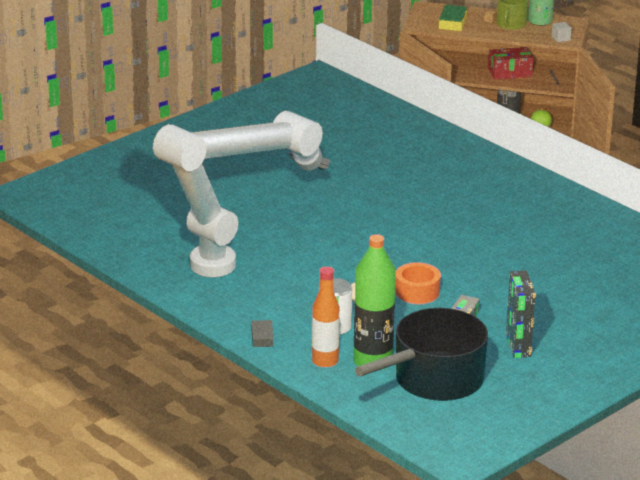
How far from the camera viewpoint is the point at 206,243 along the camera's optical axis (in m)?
5.389

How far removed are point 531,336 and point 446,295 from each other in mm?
317

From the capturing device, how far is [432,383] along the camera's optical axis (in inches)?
195.18

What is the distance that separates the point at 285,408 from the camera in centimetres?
653.2

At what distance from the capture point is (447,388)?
496.2 centimetres

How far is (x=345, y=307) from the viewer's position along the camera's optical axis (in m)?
5.167

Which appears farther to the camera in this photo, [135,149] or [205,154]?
[135,149]

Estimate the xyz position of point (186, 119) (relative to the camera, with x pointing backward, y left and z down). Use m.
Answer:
(-6.107, 0.354, -0.319)

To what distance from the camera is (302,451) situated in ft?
20.840

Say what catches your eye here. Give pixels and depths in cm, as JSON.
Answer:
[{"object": "box", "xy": [520, 314], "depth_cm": 507.2}, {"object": "bottle", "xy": [374, 304], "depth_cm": 499.1}]

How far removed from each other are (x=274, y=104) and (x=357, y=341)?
4.228ft

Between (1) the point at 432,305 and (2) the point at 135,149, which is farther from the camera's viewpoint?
(2) the point at 135,149

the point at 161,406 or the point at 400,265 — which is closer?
the point at 400,265

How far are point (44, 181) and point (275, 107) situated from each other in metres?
0.716

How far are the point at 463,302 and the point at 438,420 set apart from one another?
429 millimetres

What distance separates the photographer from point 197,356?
675.8 centimetres

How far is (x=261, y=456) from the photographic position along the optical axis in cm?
632.9

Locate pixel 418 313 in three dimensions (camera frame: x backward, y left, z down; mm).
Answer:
(-5080, -217, 162)
